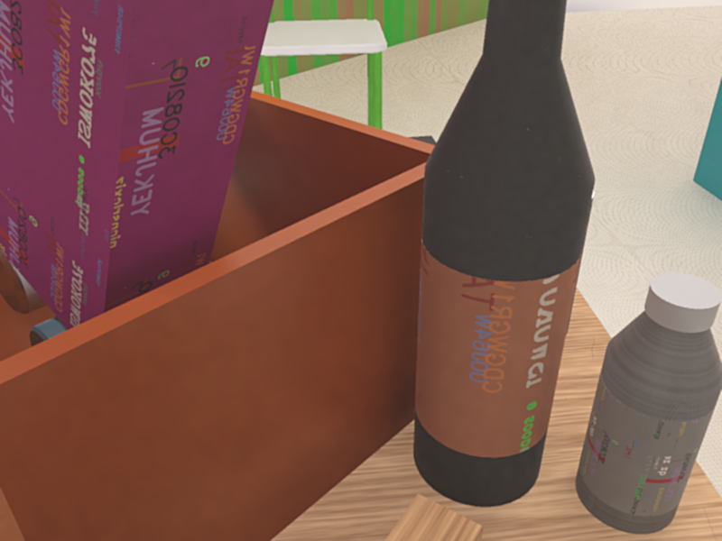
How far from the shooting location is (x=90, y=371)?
225 mm

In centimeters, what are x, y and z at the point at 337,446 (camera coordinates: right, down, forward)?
(-1.3, 9.9, 36.4)

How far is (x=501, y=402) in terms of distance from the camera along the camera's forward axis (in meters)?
0.321

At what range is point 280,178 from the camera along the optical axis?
464 mm

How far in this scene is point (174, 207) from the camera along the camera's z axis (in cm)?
25.2

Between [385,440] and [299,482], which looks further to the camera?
[385,440]

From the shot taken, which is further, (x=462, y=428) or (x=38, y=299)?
(x=38, y=299)

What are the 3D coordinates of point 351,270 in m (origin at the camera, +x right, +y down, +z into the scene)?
(-0.005, 0.000, 0.314)

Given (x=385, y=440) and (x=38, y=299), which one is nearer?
(x=385, y=440)

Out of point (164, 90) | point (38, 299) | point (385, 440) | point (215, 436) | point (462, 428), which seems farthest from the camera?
point (38, 299)

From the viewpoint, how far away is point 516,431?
0.334m

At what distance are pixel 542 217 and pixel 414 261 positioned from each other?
98 mm

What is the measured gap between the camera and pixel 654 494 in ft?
1.084

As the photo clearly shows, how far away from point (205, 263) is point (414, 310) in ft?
0.422

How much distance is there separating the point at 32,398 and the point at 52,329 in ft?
0.700

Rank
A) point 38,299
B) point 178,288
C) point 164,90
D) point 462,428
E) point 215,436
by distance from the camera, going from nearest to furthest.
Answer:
point 164,90, point 178,288, point 215,436, point 462,428, point 38,299

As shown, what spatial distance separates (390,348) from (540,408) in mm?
87

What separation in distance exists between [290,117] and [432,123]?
2508 millimetres

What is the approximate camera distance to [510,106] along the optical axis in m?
0.260

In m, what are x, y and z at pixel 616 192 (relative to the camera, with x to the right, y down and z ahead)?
(0.876, -0.267, 2.228)

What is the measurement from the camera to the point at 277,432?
0.317 meters

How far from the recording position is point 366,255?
1.048 feet

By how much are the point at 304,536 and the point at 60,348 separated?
0.190 m
